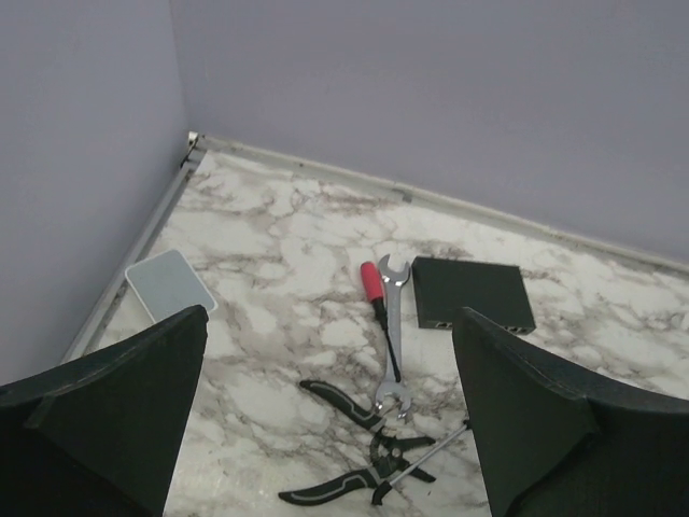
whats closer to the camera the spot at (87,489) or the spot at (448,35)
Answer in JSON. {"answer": "spot at (87,489)"}
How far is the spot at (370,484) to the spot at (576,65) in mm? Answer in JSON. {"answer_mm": 534}
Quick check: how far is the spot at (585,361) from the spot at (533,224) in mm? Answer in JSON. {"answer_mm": 243}
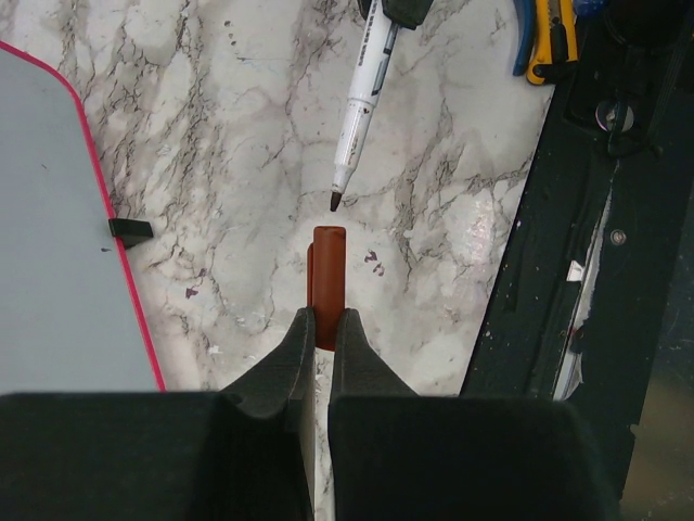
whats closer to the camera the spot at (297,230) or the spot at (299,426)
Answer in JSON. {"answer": "spot at (299,426)"}
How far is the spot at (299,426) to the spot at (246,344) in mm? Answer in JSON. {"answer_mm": 245}
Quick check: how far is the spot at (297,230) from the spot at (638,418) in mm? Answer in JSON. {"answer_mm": 280}
